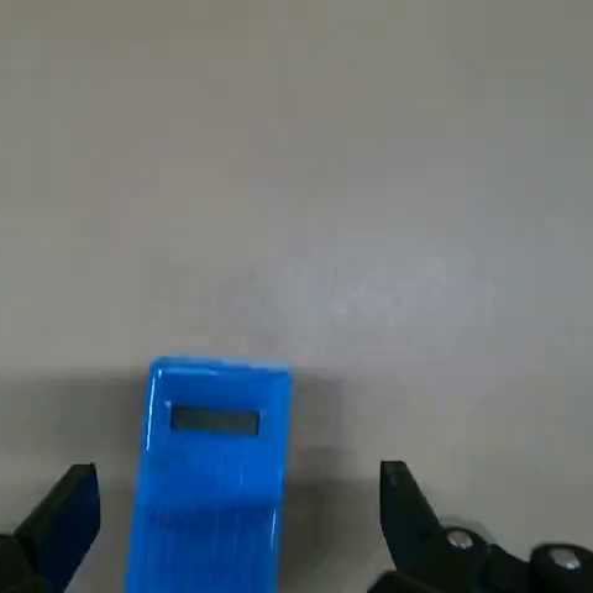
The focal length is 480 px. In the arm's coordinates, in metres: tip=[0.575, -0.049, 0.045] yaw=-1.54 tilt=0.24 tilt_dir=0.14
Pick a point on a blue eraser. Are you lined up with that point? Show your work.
Blue eraser: pixel (213, 463)
Where the gripper would land: (244, 463)
Gap right in the image ≈ -0.011 m
Gap up in the image ≈ -0.001 m
Image right, in the arm's axes = (cos(yaw), sin(yaw)) = (cos(-1.54), sin(-1.54)) = (0.031, -1.000)
Image up, in the arm's axes = (-sin(yaw), cos(yaw)) = (1.000, 0.031)
Move = gap right × image right + gap up × image up = -0.011 × (0.031, -1.000) + (-0.001) × (1.000, 0.031) = (-0.001, 0.011) m
New position = tip + move = (0.575, -0.049) + (-0.001, 0.011) = (0.574, -0.038) m
Length of the move = √((-0.001)² + 0.011²) = 0.011 m
Lined up (within 0.02 m)? 0.011 < 0.02, so yes
